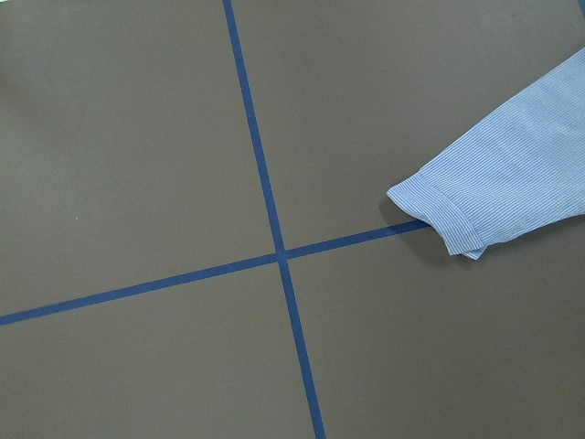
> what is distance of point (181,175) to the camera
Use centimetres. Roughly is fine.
Depth: 48 cm.
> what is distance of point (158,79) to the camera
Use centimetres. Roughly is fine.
Depth: 50 cm.
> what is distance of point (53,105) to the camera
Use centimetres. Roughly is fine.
Depth: 51 cm.
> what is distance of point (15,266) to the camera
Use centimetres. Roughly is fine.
Depth: 48 cm.
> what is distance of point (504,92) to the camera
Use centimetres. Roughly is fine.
Depth: 47 cm.
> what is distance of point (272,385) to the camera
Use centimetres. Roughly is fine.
Depth: 44 cm.
